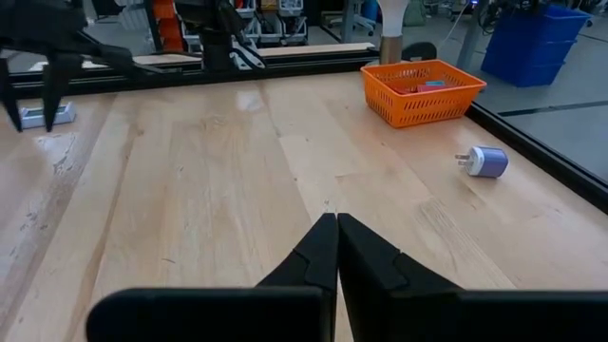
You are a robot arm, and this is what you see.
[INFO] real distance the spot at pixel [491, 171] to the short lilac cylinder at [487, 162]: 1.3cm
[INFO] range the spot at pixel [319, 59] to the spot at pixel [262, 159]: 34.8cm
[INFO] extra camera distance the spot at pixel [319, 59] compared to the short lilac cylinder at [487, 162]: 29.2cm
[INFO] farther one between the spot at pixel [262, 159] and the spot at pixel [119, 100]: The spot at pixel [119, 100]
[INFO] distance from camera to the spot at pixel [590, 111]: 239.8cm
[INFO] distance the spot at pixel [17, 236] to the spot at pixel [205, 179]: 17.3cm
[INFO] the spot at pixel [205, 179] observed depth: 34.9cm
